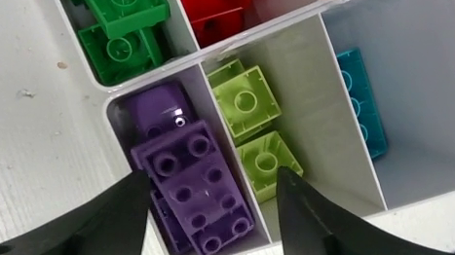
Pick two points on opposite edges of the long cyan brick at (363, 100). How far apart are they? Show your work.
True size ≈ 6.5 cm
Endpoints: (346, 49), (382, 156)
Apparent size = √((382 - 346)² + (156 - 49)²) = 113 px
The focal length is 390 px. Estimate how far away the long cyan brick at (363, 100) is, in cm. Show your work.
Distance from the camera = focal length · true size / apparent size = 390 · 6.5 / 113 = 22.4 cm
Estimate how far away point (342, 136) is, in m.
0.180
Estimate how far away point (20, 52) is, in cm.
23.3
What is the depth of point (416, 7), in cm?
16.7
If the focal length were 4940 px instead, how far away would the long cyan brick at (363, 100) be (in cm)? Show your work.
Distance from the camera = focal length · true size / apparent size = 4940 · 6.5 / 113 = 284.2 cm
